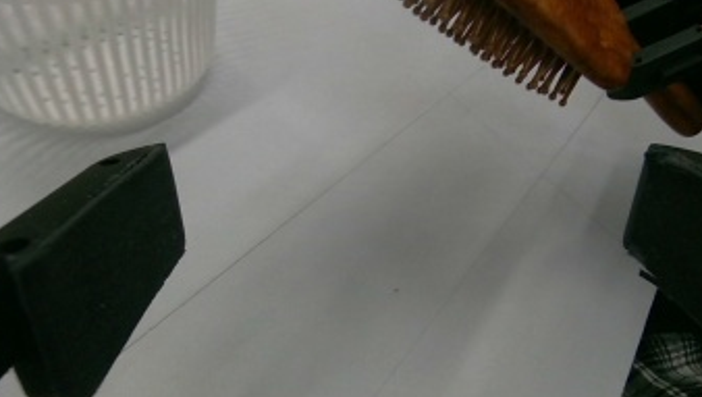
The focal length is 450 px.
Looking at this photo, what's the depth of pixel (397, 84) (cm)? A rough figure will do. 33 cm
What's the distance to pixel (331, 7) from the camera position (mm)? 356 mm
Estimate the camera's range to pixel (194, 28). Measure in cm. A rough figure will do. 23 cm
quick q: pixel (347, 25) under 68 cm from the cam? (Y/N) Y
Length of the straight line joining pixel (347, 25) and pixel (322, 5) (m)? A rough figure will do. 0.03 m
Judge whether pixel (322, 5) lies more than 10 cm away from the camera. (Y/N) Y
